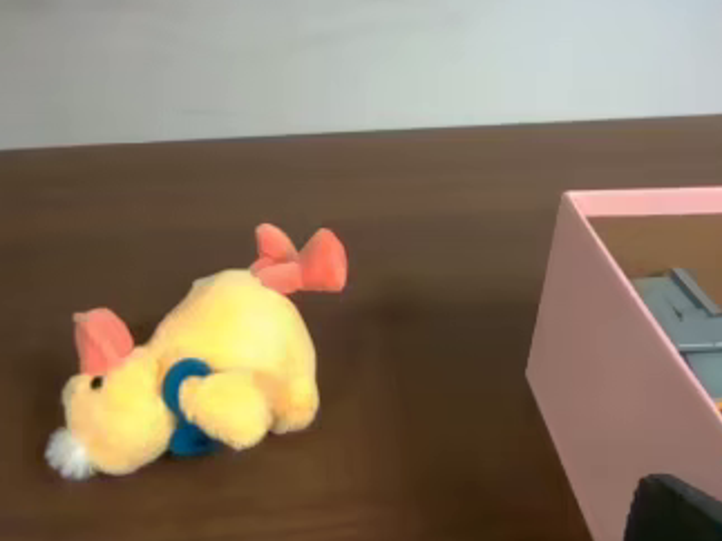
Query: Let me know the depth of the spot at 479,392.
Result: 361 mm
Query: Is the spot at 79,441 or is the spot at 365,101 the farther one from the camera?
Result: The spot at 365,101
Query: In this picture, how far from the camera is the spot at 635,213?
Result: 327 mm
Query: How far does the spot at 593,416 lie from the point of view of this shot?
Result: 293 mm
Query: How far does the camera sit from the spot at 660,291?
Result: 321 mm
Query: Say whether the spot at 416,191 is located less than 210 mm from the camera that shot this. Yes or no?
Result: No
